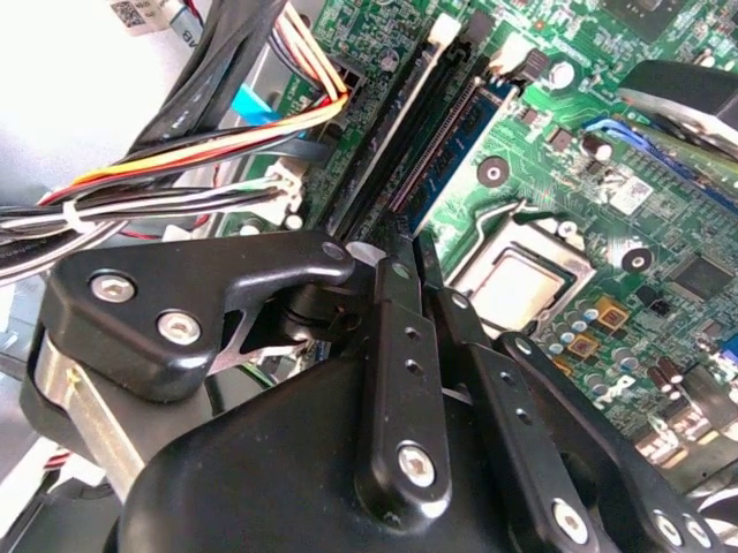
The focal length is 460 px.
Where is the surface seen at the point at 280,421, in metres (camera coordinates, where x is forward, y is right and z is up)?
(0.070, -0.013, -0.023)

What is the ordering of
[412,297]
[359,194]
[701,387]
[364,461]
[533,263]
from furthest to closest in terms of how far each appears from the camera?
[701,387] > [533,263] > [359,194] > [412,297] > [364,461]

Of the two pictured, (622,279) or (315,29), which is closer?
(315,29)

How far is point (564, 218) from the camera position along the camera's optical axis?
179 millimetres

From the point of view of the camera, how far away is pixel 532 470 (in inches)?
2.86

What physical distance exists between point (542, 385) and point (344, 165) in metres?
0.103

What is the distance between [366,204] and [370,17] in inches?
2.43

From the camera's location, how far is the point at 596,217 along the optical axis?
0.590 ft

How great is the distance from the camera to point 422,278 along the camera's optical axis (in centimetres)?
14.3

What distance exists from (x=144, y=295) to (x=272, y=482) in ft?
0.122

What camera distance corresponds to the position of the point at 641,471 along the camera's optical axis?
91mm

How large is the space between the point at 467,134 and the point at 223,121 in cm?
7.9

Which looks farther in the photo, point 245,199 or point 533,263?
point 533,263

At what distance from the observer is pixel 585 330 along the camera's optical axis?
207mm

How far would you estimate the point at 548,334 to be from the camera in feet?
0.671

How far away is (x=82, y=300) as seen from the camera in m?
0.068

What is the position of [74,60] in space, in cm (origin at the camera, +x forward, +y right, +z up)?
(16.7, -10.9, 7.9)

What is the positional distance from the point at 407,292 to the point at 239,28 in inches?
2.86

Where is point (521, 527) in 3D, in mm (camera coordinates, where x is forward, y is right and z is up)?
(67, 23, -38)

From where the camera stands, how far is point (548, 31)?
5.77 inches

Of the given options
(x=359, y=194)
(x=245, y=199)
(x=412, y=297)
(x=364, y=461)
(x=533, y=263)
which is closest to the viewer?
(x=364, y=461)

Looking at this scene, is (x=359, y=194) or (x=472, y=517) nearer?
(x=472, y=517)

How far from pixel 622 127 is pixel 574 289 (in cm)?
7.1
